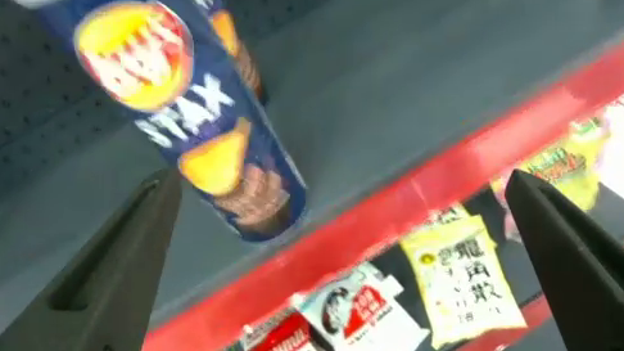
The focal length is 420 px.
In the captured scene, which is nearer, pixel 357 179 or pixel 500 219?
pixel 357 179

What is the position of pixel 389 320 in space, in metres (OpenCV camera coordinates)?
(0.118, 0.220, 0.620)

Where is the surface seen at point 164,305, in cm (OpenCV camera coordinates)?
(-10.7, 9.5, 30.2)

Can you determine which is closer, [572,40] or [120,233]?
[120,233]

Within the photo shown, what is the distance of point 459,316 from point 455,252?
0.348 ft

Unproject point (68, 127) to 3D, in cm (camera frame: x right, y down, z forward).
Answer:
(-28.3, -5.5, 49.4)

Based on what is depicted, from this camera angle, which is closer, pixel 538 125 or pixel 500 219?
pixel 538 125

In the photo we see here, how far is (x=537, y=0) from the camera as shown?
369mm

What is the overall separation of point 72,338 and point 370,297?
1.991 ft

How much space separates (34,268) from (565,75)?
485 mm

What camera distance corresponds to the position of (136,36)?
18.9 centimetres

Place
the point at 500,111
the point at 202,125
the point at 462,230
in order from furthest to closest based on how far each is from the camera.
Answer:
1. the point at 462,230
2. the point at 500,111
3. the point at 202,125

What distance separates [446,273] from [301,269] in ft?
1.365

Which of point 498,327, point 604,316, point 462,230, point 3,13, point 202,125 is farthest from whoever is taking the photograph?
point 462,230

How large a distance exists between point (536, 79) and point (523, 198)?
22.6 cm

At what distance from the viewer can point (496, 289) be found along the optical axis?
0.603m

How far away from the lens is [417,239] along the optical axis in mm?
701

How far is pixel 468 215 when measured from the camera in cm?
69.9

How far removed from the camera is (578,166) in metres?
0.574

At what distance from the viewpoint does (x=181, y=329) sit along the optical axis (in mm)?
296

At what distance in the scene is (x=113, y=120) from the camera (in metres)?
0.509

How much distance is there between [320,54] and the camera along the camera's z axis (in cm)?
44.5

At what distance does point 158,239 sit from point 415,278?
620mm
